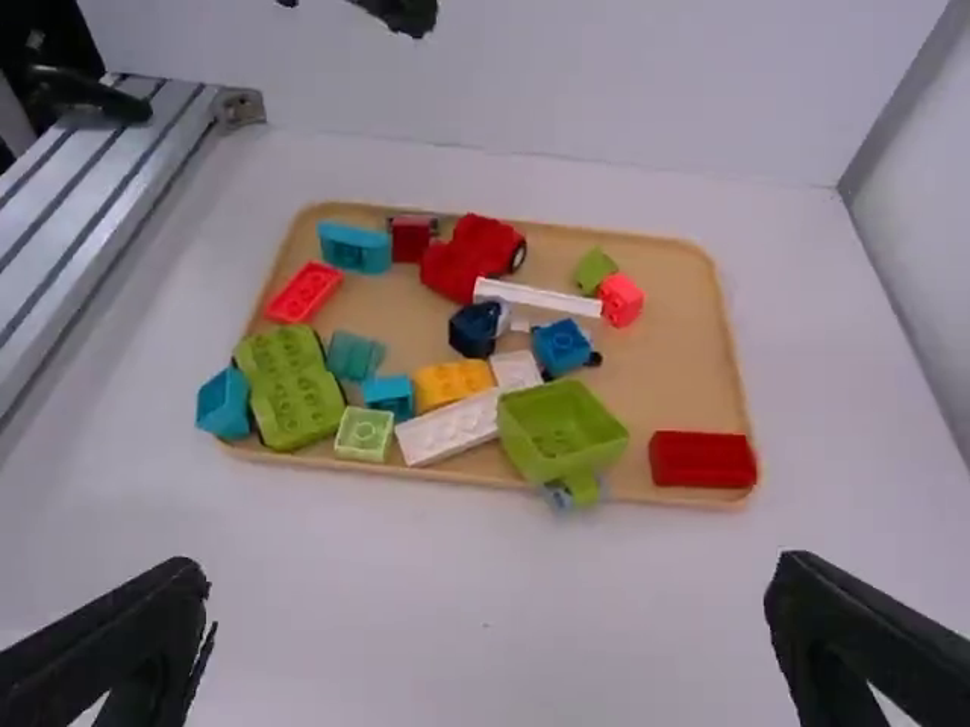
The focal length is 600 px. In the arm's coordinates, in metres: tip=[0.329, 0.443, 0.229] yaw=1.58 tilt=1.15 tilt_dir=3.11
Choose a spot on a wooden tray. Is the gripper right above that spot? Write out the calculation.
Wooden tray: pixel (669, 374)
Spot straight below the gripper: below the image
Gap right in the image ≈ 0.162 m
Gap up in the image ≈ 0.259 m
Image right, in the arm's axes = (cos(yaw), sin(yaw)) = (cos(1.58), sin(1.58)) = (-0.009, 1.000)
Image up, in the arm's axes = (-sin(yaw), cos(yaw)) = (-1.000, -0.009)
Move = gap right × image right + gap up × image up = 0.162 × (-0.009, 1.000) + 0.259 × (-1.000, -0.009) = (-0.260, 0.160) m
Target = tip + move = (0.329, 0.443) + (-0.260, 0.160) = (0.069, 0.603) m
Length of the move = √((-0.260)² + 0.160²) = 0.305 m
Lined up (within 0.02 m)? 0.305 ≥ 0.02, so no
